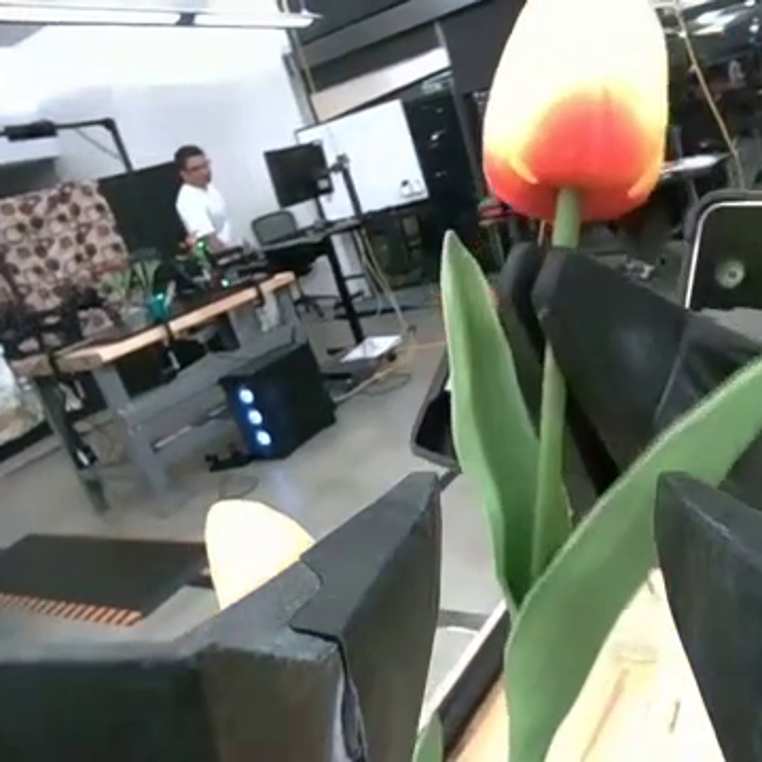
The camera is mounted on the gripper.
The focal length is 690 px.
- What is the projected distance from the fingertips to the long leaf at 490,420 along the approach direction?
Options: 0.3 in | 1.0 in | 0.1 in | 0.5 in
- 1.0 in
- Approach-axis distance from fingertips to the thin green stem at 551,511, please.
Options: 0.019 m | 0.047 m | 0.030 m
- 0.019 m
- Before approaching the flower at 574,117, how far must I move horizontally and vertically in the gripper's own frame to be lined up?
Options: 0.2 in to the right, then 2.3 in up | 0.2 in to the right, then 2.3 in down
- 0.2 in to the right, then 2.3 in up
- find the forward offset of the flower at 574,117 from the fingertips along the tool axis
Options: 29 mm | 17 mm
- 29 mm
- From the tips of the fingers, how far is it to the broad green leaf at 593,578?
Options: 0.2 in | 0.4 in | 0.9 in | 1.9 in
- 0.9 in
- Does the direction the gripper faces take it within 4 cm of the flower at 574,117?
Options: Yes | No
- No
